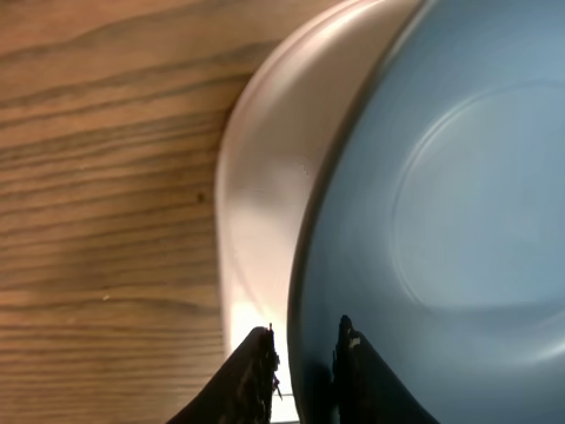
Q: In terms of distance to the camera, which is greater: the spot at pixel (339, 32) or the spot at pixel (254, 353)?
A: The more distant is the spot at pixel (339, 32).
